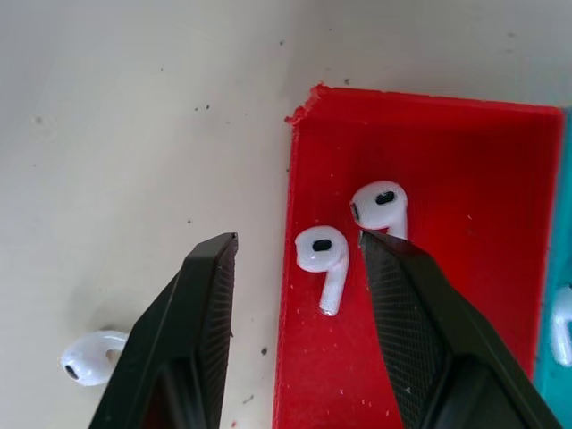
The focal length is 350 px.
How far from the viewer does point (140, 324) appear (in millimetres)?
67

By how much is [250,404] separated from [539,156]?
0.137 m

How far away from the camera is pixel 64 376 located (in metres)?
0.150

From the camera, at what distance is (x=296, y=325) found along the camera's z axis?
13.6 cm

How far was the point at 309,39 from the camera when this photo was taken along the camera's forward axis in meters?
0.134

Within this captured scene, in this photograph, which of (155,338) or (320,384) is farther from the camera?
(320,384)

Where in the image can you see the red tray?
(465,179)

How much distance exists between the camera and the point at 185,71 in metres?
0.137

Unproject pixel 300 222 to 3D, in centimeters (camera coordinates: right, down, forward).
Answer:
(0.8, 0.3, 13.3)

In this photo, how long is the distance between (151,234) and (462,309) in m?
0.118

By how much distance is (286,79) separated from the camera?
0.446 feet

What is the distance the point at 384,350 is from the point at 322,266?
1.73 inches

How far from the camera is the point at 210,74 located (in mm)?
137

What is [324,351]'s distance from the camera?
0.449 ft

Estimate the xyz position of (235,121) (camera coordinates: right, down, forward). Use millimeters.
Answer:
(-18, -36, 138)

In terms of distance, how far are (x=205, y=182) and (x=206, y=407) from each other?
91 millimetres
